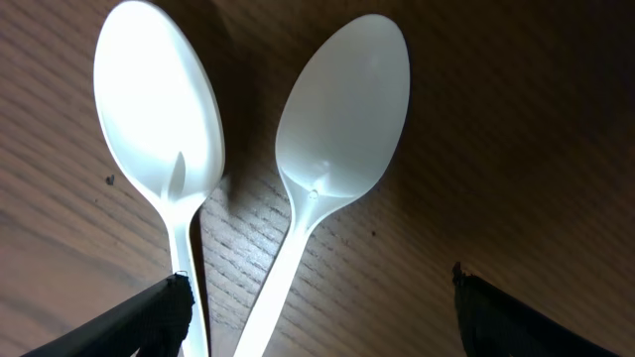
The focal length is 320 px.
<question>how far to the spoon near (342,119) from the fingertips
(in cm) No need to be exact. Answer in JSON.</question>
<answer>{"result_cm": 5}</answer>
